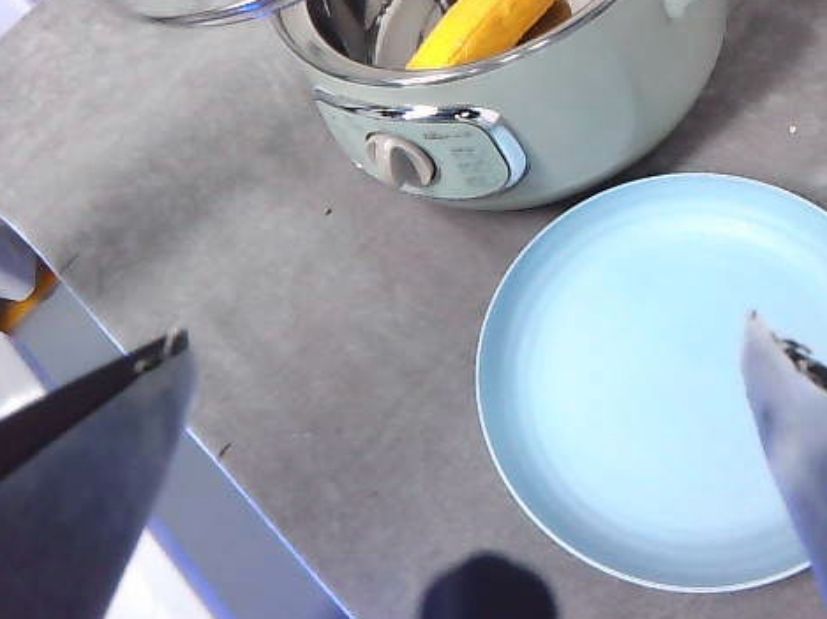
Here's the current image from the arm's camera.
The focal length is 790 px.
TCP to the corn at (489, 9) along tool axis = 13.5 inches
